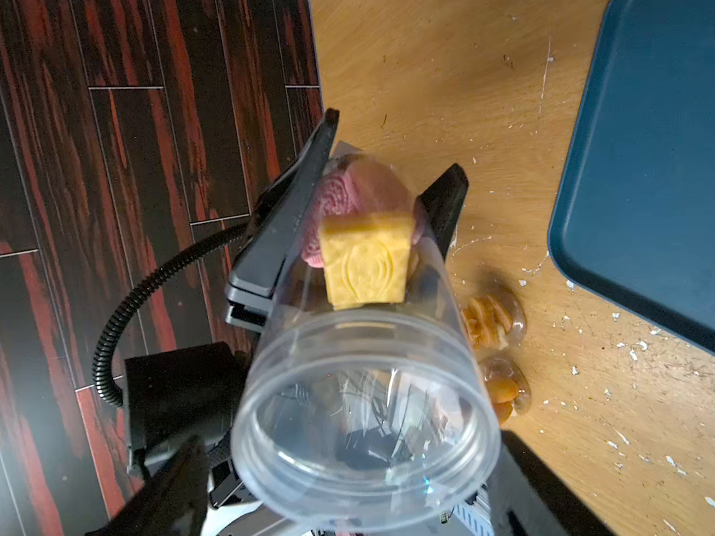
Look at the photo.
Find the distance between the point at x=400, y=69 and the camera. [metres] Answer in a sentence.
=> Relative to the camera, the point at x=400, y=69 sits at a depth of 0.471 m.
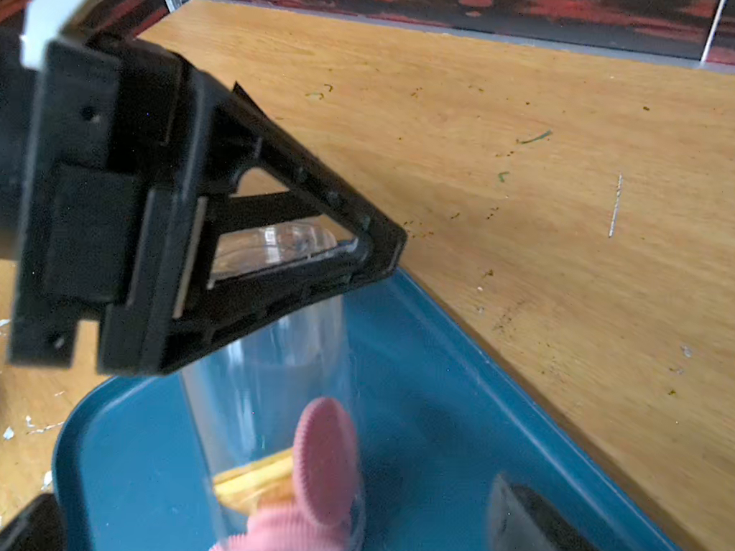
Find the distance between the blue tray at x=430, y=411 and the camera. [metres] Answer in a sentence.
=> Relative to the camera, the blue tray at x=430, y=411 sits at a depth of 0.252 m.
